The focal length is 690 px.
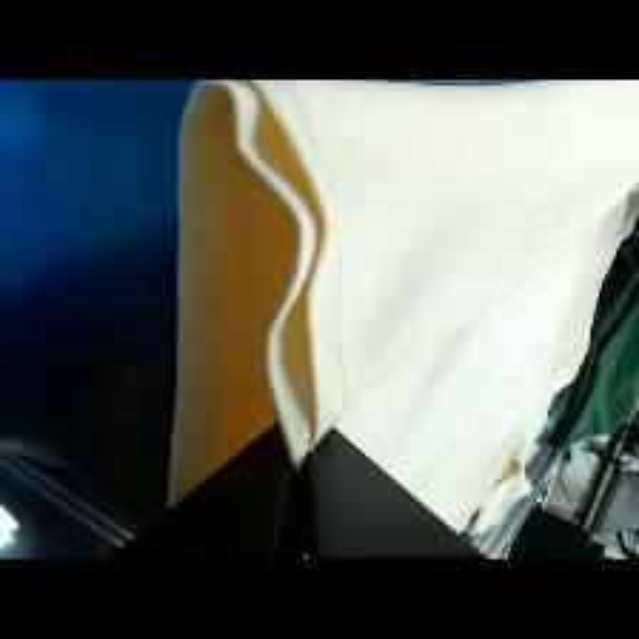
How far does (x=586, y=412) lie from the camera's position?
0.95 metres

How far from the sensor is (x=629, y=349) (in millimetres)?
938

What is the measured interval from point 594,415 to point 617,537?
250.0 centimetres

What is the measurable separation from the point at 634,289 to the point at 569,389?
0.519ft

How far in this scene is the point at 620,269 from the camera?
0.81 meters

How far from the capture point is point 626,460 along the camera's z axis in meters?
3.06

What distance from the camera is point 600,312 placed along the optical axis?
0.84 m

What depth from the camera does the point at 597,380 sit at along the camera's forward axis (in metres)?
0.92

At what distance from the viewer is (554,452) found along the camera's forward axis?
3.106 feet

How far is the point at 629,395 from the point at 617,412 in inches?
1.34

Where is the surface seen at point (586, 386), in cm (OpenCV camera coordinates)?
(38.3, 7.5, 91.2)

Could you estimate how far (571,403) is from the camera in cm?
92.7

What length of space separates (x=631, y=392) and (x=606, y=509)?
7.957ft

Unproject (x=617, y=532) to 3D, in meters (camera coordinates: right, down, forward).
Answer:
(1.445, 0.914, 3.100)

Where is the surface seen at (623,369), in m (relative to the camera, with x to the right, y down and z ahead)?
(0.457, 0.055, 0.962)

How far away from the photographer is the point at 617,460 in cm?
305.2
